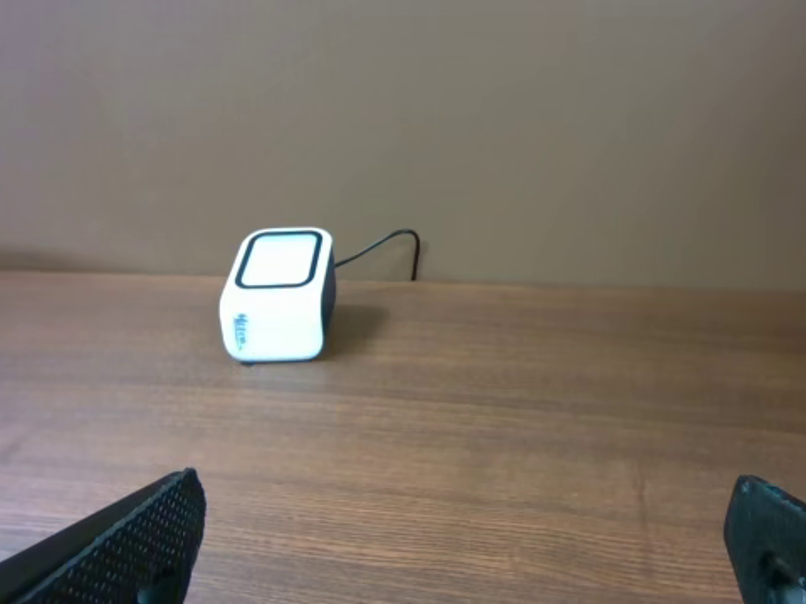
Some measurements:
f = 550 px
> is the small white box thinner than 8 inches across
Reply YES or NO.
YES
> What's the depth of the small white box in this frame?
18.5 inches
